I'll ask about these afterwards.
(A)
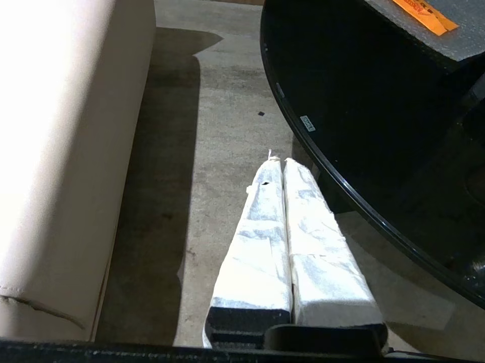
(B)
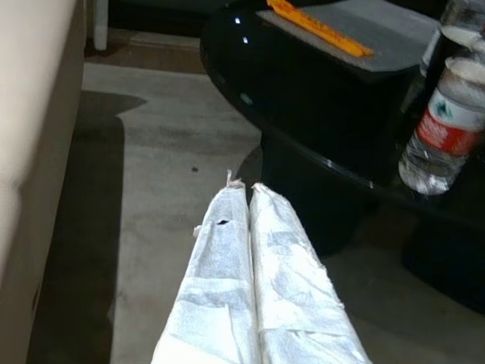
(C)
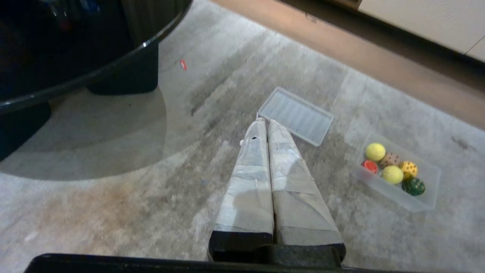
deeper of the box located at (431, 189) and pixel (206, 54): Pixel (206, 54)
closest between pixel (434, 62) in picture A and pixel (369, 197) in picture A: Pixel (369, 197) in picture A
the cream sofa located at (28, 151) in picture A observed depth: 35.8 cm
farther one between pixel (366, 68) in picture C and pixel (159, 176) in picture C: Pixel (366, 68) in picture C
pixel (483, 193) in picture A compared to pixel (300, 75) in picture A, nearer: Pixel (483, 193) in picture A
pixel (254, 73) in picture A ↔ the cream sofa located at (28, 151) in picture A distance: 84.5 cm
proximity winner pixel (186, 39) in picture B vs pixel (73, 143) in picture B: Pixel (73, 143) in picture B
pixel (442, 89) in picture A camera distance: 47.7 cm
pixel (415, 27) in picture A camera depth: 54.5 cm
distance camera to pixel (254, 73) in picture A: 108.9 cm
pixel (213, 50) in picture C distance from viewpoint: 114.7 cm
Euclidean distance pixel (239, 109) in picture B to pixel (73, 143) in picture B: 73.2 cm
